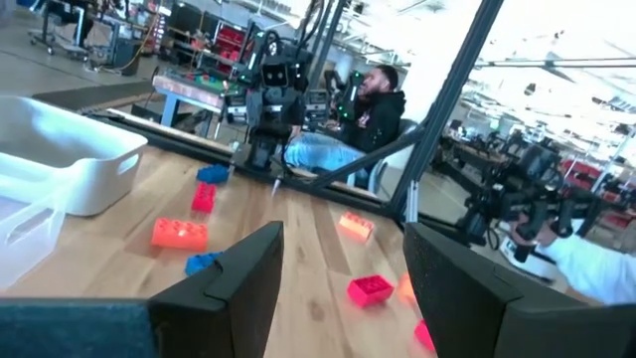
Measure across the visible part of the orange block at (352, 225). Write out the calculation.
True size ≈ 6.8 cm
Edge pixels: (340, 219), (370, 234)
Size in pixels = √((370 − 340)² + (234 − 219)²) = 34 px
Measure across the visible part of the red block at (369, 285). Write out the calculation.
True size ≈ 3.7 cm
Edge pixels: (367, 276), (373, 303)
Size in pixels = √((373 − 367)² + (303 − 276)²) = 28 px
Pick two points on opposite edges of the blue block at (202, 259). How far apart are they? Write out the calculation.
True size ≈ 4.0 cm
Edge pixels: (185, 269), (217, 251)
Size in pixels = √((217 − 185)² + (269 − 251)²) = 37 px
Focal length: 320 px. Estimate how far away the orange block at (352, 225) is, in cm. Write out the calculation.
Distance = focal length × true size / size in pixels = 320 × 6.8 / 34 = 64.0 cm
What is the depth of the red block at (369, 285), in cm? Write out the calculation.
Distance = focal length × true size / size in pixels = 320 × 3.7 / 28 = 42.3 cm
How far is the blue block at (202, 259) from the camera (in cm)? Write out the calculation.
Distance = focal length × true size / size in pixels = 320 × 4.0 / 37 = 34.6 cm
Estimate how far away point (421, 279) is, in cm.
9.3
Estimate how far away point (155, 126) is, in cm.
77.3
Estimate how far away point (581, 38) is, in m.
3.652
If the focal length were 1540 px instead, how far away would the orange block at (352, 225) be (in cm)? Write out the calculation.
Distance = focal length × true size / size in pixels = 1540 × 6.8 / 34 = 308.0 cm
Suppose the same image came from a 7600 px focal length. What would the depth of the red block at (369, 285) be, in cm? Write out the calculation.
Distance = focal length × true size / size in pixels = 7600 × 3.7 / 28 = 1004.3 cm
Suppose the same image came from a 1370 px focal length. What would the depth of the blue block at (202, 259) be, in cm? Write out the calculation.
Distance = focal length × true size / size in pixels = 1370 × 4.0 / 37 = 148.1 cm
